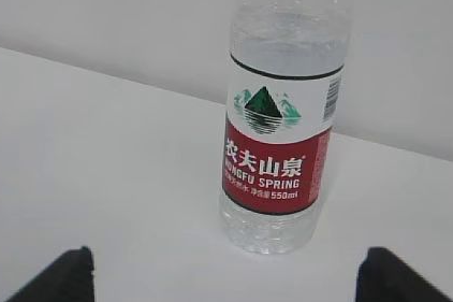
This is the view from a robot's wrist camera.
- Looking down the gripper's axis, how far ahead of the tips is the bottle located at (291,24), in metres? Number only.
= 0.168
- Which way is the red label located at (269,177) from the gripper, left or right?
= right
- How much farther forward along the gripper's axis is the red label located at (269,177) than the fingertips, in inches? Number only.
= 6.6
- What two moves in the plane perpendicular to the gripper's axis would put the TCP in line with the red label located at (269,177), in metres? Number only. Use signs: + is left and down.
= (-0.030, 0.061)
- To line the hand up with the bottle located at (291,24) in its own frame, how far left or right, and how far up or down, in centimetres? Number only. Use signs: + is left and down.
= (-3.8, -2.5)
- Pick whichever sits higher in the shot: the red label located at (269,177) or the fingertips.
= the red label located at (269,177)
